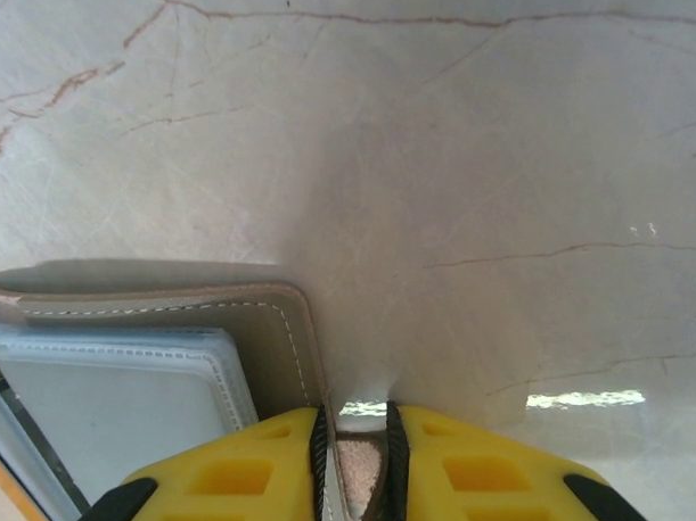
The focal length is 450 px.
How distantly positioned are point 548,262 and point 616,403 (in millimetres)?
32

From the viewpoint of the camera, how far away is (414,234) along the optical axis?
7.1 cm

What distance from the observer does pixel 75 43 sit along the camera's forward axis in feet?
0.221

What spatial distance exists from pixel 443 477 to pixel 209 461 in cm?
3.6

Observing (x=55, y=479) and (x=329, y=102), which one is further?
(x=55, y=479)

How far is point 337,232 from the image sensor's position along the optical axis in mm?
74

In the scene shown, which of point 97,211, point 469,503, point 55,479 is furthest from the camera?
point 55,479

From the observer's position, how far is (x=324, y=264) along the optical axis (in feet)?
0.254

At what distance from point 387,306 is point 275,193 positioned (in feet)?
0.090

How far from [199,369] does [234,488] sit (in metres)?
0.024

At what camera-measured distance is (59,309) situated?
0.092m

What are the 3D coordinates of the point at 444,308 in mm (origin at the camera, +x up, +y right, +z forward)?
(-8, 17, 77)

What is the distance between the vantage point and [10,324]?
9.8 centimetres

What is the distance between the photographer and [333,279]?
0.258 ft

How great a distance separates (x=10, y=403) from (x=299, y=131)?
0.102 meters

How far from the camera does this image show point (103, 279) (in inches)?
3.54

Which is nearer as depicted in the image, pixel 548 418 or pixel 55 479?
pixel 548 418

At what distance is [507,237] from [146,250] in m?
0.064

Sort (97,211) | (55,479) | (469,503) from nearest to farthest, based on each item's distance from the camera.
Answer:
(469,503)
(97,211)
(55,479)

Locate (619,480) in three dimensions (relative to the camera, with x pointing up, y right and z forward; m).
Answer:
(-0.044, 0.054, 0.088)

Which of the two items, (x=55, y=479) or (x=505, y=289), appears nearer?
(x=505, y=289)

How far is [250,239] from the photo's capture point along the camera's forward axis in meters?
0.078

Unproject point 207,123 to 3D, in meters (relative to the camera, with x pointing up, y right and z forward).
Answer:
(0.021, -0.022, 0.069)
